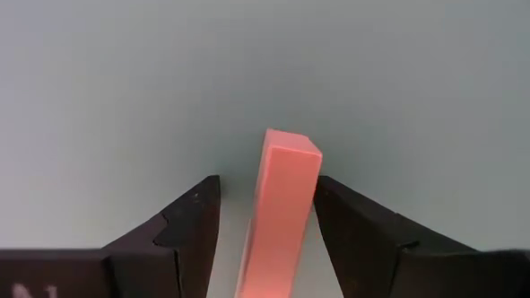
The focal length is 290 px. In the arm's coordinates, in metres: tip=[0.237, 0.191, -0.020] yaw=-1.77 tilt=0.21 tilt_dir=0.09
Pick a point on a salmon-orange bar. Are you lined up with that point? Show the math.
Salmon-orange bar: pixel (281, 210)
Where the gripper would land: (273, 190)
Error right in the image ≈ 0.002 m
Error up in the image ≈ 0.002 m
Image right, in the arm's axes = (cos(yaw), sin(yaw)) = (cos(-1.77), sin(-1.77)) = (-0.198, -0.980)
Image up, in the arm's axes = (-sin(yaw), cos(yaw)) = (0.980, -0.198)
Move = error right × image right + error up × image up = 0.002 × (-0.198, -0.980) + 0.002 × (0.980, -0.198) = (0.002, -0.002) m
Goal = tip + move = (0.237, 0.191) + (0.002, -0.002) = (0.239, 0.189) m
Length of the move = √(0.002² + (-0.002)²) = 0.003 m
Lined up (within 0.02 m)? 0.003 < 0.02, so yes
